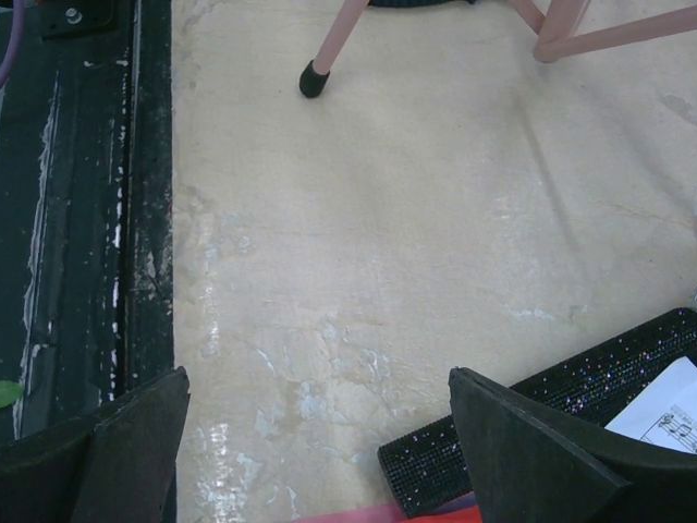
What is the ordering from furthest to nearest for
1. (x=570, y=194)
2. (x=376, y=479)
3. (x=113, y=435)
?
(x=570, y=194) → (x=376, y=479) → (x=113, y=435)

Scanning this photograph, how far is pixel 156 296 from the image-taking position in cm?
32.3

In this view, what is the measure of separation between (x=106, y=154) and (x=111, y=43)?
12.0cm

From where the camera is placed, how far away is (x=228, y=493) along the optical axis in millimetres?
273

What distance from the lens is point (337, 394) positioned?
0.29 metres

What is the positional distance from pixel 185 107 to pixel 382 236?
20.0 centimetres

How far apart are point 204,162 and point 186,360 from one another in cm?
15.1

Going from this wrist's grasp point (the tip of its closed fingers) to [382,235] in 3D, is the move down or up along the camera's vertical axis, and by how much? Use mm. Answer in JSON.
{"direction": "up", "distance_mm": 55}

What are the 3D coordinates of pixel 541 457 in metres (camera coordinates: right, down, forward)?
(0.035, 0.036, 0.087)

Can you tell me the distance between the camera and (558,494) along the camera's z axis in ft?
0.27

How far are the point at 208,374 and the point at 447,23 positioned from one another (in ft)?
1.08

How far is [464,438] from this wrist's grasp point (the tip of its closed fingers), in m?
0.04

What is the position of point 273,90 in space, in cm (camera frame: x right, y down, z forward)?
(-6.1, -13.7, 38.0)

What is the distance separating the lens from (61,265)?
0.33 m

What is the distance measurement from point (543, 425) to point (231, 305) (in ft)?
0.83

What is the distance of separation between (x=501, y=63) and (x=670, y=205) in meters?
0.16

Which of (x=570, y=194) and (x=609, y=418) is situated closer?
(x=609, y=418)

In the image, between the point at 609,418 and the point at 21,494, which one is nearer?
the point at 21,494

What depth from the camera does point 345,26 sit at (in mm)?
335

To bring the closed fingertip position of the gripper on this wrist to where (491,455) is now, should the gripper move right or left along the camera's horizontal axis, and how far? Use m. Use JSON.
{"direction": "right", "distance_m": 0.043}

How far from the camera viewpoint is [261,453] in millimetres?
279

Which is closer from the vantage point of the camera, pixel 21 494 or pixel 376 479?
pixel 21 494

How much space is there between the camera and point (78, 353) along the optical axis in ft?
1.00

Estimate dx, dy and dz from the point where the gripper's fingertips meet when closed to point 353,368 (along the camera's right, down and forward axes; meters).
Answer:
(0.012, 0.029, 0.148)

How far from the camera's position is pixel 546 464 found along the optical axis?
0.09 metres

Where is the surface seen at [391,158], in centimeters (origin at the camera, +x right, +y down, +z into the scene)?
(3.1, -7.5, 34.7)

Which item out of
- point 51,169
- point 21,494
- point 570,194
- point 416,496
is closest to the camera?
point 21,494
